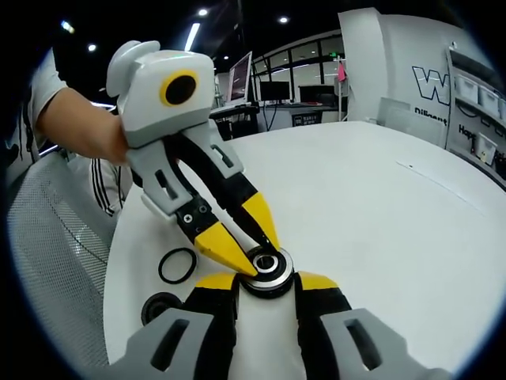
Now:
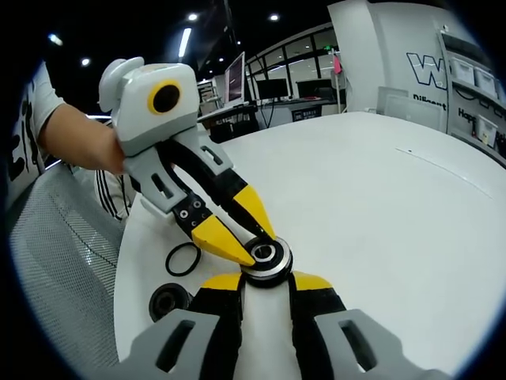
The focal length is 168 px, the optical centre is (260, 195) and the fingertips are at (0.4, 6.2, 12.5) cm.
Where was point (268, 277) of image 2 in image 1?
[270, 288]
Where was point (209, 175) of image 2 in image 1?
[217, 177]
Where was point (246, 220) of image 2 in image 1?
[251, 228]
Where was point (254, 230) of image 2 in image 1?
[258, 239]
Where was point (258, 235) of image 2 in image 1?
[262, 244]
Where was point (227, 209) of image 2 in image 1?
[232, 214]
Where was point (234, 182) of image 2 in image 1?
[243, 188]
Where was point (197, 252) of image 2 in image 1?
[192, 259]
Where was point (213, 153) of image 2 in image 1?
[223, 154]
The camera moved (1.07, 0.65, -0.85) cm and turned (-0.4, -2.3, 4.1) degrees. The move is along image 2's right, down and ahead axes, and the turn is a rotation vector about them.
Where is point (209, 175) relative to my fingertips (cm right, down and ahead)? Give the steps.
Same point in image 1: (217, 177)
Lens distortion: too large to triangulate
Estimated depth ~ 13.1 cm
Right of the camera = (x - centre x) * depth / focal length = (209 - 260) * 13.1 / 168 = -4.0 cm
Down from the camera = (y - centre y) * depth / focal length = (175 - 195) * 13.1 / 168 = -1.6 cm
From the fingertips = (right, down, depth) - fingertips = (-4.0, -1.6, 13.1) - (0.4, 6.2, 12.5) = (-4.4, -7.8, 0.6) cm
Between the fingers? no
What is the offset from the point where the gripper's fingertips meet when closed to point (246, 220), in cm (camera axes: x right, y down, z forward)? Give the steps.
Same point in image 1: (251, 228)
Lens distortion: small
With the camera's turn undone = (251, 228) rotated by (0.4, 2.3, -4.1) degrees = (260, 227)
Parallax in x = 260 - 246 = 14 px
Pixels from centre = 260 - 260 = 0 px
Depth = (focal length * move right - pixels from centre * move ahead) / parallax = (168 * 1.07 - 0 * (-0.85)) / 14 = (179.76 - 0) / 14 = 179.76 / 14 = 12.8 cm
Right of the camera = (x - centre x) * depth / focal length = (246 - 260) * 12.8 / 168 = -1.1 cm
Down from the camera = (y - centre y) * depth / focal length = (220 - 195) * 12.8 / 168 = 1.9 cm
From the fingertips = (right, down, depth) - fingertips = (-1.1, 1.9, 12.8) - (0.4, 6.2, 12.5) = (-1.5, -4.3, 0.3) cm
Between the fingers? no
